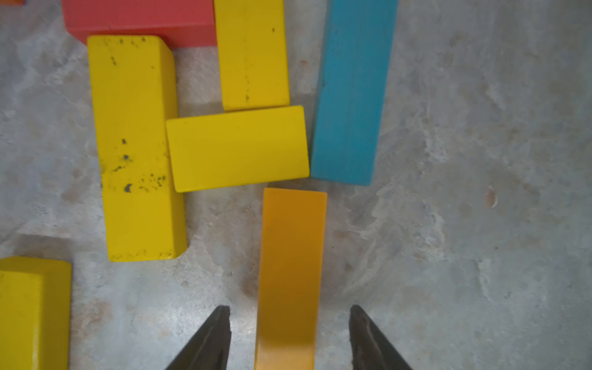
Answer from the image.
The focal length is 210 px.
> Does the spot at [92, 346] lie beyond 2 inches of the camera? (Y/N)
Y
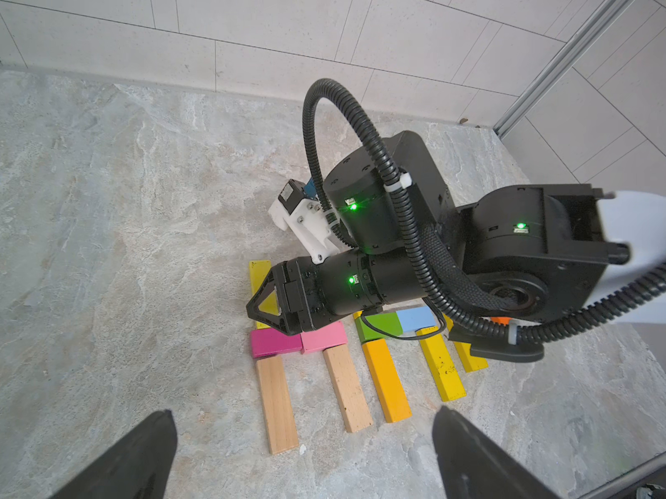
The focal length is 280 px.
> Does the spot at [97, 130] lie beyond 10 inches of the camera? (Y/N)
Y
